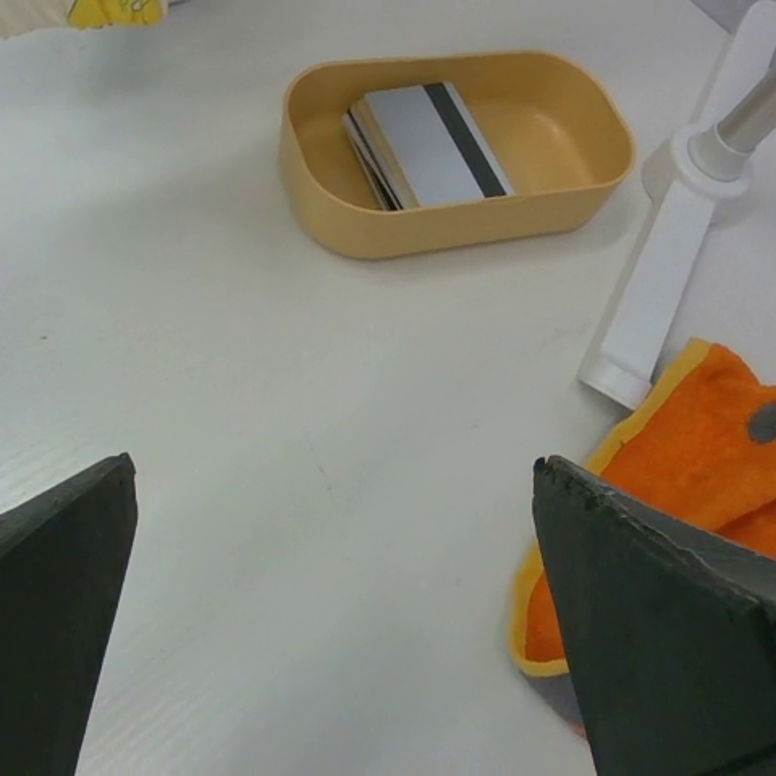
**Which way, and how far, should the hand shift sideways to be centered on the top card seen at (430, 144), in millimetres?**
Looks like 49 mm to the right.

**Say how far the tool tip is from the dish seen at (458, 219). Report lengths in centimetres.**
23.0 cm.

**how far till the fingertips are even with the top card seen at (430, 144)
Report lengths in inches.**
About 9.7 in along the axis.

